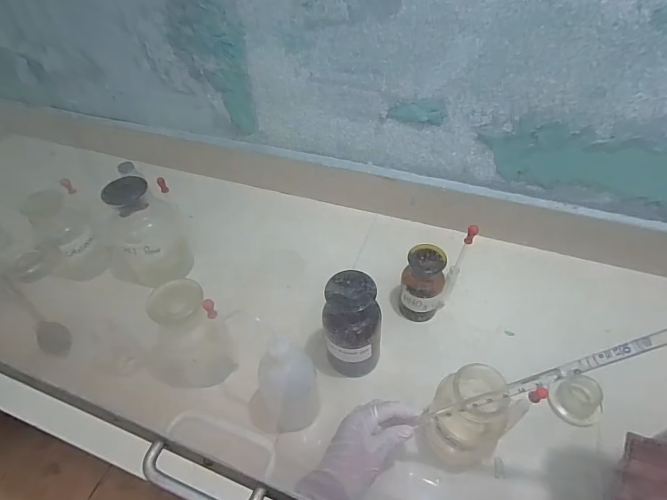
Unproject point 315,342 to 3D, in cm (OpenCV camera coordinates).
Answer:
(-2.9, 15.2, 65.5)

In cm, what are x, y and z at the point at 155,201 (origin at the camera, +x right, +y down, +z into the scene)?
(-30.7, -8.3, 68.7)

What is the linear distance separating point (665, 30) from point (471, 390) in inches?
19.62

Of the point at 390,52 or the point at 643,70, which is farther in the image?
the point at 390,52

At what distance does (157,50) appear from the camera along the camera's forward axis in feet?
2.606

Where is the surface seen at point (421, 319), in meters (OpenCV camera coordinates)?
(0.147, 0.117, 0.668)

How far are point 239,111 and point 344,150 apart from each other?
0.786 ft

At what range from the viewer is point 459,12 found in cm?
55.5

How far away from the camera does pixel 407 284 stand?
2.073 feet

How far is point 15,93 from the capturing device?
4.294ft

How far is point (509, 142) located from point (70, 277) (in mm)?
831

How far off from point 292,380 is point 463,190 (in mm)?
484

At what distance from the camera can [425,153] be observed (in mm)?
733

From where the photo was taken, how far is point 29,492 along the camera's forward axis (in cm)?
140.3

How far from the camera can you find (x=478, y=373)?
1.454 feet

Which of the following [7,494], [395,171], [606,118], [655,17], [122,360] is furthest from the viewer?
[7,494]

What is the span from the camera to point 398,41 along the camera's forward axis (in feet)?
2.014

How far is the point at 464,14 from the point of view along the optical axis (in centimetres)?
55.4

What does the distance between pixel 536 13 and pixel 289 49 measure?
38.3 cm

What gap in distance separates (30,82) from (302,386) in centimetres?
104.1

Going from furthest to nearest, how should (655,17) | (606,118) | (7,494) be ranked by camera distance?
(7,494) > (606,118) > (655,17)

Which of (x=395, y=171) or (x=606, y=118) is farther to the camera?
(x=395, y=171)

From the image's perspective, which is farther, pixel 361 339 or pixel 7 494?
pixel 7 494
